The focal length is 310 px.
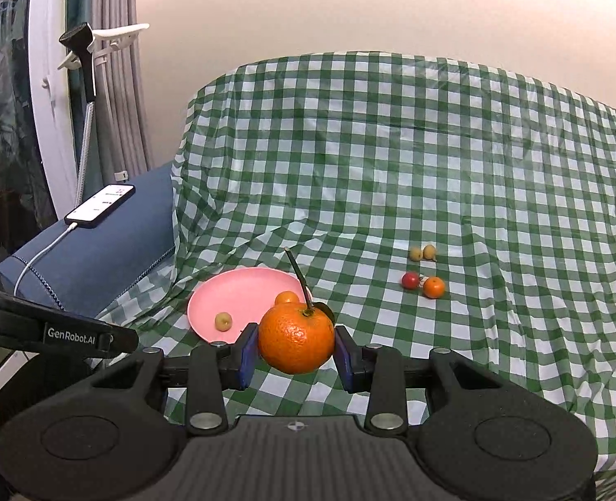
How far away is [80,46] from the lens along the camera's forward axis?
54.1 centimetres

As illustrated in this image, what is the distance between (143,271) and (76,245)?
149mm

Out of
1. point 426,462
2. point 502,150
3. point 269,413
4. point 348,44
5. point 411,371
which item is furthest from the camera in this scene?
point 348,44

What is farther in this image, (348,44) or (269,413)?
(348,44)

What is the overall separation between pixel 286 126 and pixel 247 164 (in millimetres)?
141

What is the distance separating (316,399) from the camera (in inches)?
13.11

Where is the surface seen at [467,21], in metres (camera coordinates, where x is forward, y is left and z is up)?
(0.622, -0.474, 0.676)

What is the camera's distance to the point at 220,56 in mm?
862

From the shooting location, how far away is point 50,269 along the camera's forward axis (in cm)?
32.9

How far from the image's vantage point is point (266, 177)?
29.67 inches

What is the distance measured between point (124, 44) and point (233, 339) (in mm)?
862

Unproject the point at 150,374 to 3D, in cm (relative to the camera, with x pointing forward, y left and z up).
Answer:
(7.3, 4.4, -3.4)

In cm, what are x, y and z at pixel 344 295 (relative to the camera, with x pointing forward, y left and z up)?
(52.3, -6.3, -7.6)

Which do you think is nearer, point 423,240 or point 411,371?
point 411,371

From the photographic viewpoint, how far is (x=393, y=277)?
1.841 ft

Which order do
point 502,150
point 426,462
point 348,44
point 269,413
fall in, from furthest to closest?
point 348,44, point 502,150, point 269,413, point 426,462

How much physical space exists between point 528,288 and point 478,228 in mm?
183

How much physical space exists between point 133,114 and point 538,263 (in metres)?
1.35

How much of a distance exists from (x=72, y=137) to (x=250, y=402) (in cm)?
106.5

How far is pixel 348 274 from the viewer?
1.878 ft

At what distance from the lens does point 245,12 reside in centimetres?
77.1

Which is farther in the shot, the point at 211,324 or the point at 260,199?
the point at 260,199

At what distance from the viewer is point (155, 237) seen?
0.54m
